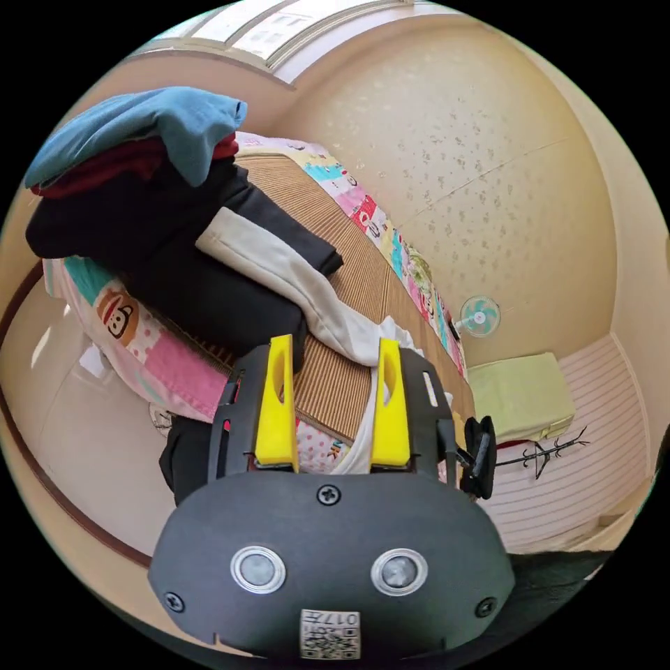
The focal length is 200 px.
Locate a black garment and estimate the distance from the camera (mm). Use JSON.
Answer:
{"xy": [209, 293], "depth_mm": 312}

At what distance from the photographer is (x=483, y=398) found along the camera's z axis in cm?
244.3

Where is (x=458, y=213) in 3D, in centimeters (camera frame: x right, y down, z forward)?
(123.9, -130.9, 152.8)

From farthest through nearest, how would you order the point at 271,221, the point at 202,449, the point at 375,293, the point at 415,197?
the point at 415,197 > the point at 375,293 > the point at 271,221 > the point at 202,449

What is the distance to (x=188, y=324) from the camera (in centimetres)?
30.1

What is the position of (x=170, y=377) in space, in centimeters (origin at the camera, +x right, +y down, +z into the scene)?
(-29.2, 6.1, 26.7)

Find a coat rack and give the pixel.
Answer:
[551, 453]

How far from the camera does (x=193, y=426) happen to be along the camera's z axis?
326 mm

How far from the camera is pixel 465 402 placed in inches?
61.58

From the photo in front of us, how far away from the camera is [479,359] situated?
2.603 m

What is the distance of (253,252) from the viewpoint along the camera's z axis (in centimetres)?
36.3

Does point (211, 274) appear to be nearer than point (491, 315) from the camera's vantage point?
Yes

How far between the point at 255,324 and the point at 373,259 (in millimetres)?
927

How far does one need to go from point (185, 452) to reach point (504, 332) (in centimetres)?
329.4

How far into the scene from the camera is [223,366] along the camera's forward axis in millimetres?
340

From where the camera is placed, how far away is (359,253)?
97.5cm

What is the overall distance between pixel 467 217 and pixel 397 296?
1.450 meters

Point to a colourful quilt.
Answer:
[132, 328]

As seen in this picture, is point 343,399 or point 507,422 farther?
point 507,422

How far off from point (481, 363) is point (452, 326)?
1265mm

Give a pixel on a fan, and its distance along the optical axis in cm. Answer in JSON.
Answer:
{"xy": [478, 315], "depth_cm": 189.1}
